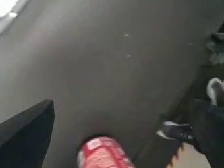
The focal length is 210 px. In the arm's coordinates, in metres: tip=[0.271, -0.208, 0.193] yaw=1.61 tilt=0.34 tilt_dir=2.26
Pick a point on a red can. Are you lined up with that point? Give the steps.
Red can: pixel (106, 164)
Going straight down, the gripper lands at: (70, 67)
Gap right in the picture ~ 0.027 m
Gap up in the picture ~ -0.104 m
Picture right, in the arm's axes = (cos(yaw), sin(yaw)) = (cos(1.61), sin(1.61)) = (-0.039, 0.999)
Picture up, in the arm's axes = (-sin(yaw), cos(yaw)) = (-0.999, -0.039)
Move = gap right * picture right + gap up * picture up = 0.027 * (-0.039, 0.999) + (-0.104) * (-0.999, -0.039) = (0.103, 0.031) m
Goal = tip + move = (0.271, -0.208) + (0.103, 0.031) = (0.374, -0.177) m
Length of the move = sqrt(0.103**2 + 0.031**2) = 0.108 m
Lined up (within 0.02 m)? 0.108 >= 0.02, so no
